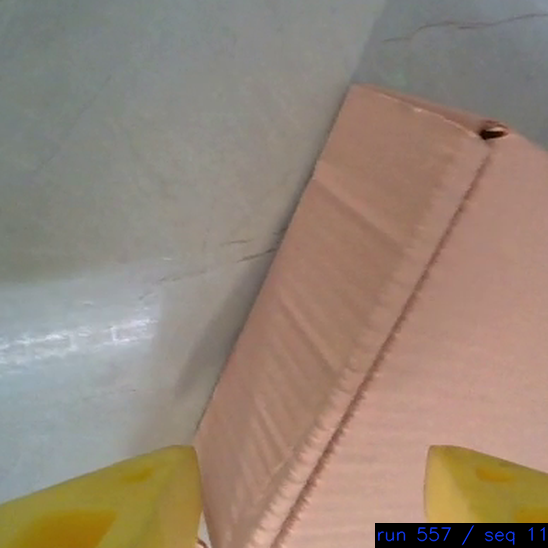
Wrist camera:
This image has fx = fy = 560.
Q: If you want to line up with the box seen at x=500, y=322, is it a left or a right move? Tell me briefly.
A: Confirmed: right.
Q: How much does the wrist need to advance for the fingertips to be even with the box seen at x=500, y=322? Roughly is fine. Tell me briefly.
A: Something like 1 inch.
